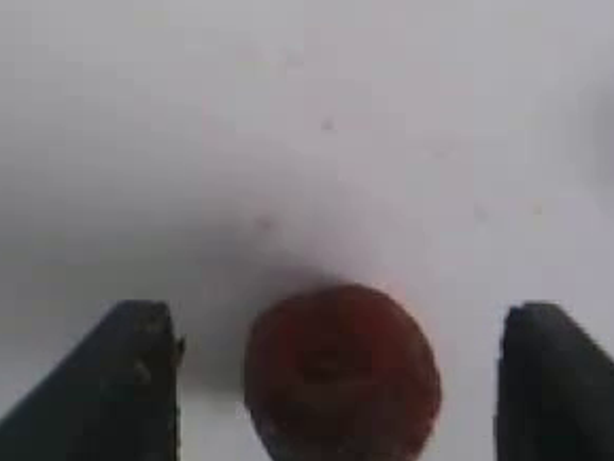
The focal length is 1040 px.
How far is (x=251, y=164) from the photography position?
0.138 m

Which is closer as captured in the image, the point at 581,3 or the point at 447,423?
the point at 581,3

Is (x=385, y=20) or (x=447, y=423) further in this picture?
(x=447, y=423)

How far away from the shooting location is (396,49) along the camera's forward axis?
131 millimetres

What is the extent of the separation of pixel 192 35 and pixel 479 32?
37 mm

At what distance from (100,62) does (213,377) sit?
47mm

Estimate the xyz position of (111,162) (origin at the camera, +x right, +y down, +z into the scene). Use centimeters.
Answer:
(-2.6, -0.9, 14.0)

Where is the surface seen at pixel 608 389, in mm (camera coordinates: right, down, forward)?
(27, 14, 97)

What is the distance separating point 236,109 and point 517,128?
0.036 metres

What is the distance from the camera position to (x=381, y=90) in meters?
0.133

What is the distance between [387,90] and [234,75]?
2.0cm

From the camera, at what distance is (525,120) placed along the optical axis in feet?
0.437

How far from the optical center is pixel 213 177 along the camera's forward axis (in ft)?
0.457

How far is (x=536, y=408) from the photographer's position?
0.104 meters

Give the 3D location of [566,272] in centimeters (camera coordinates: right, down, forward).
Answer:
(3.5, 0.6, 14.1)

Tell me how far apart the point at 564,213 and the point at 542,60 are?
0.021 meters

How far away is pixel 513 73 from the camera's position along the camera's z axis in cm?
13.1

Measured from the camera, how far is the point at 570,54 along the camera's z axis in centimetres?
13.0

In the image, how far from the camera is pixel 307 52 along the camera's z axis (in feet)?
0.433
